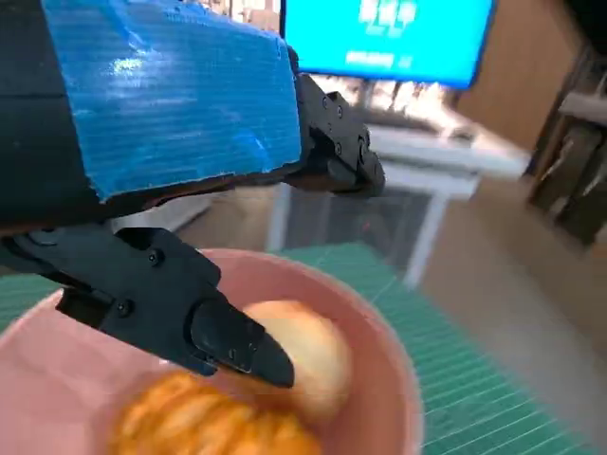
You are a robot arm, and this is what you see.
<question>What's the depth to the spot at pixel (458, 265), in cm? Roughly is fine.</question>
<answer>The depth is 178 centimetres.</answer>
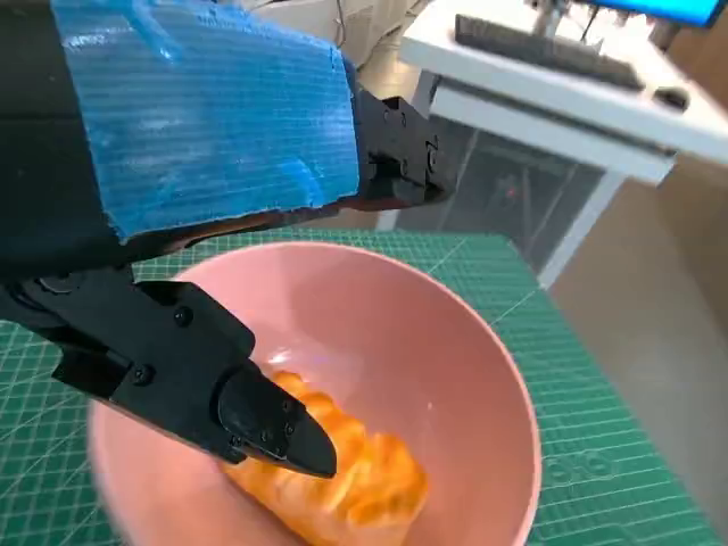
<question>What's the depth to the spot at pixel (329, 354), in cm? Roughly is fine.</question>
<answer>The depth is 30 centimetres.</answer>
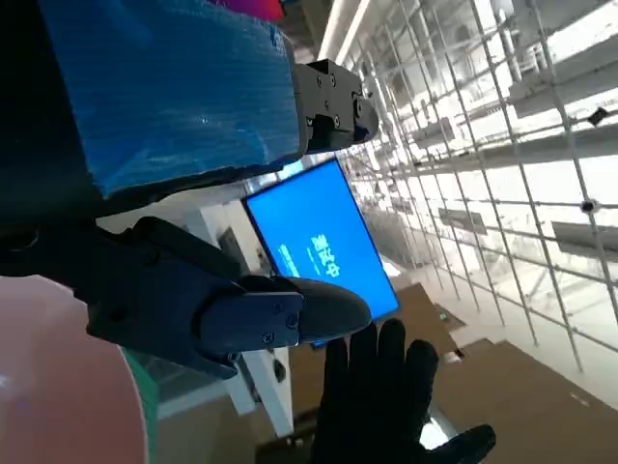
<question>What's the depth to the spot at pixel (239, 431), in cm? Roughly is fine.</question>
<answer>The depth is 257 centimetres.</answer>
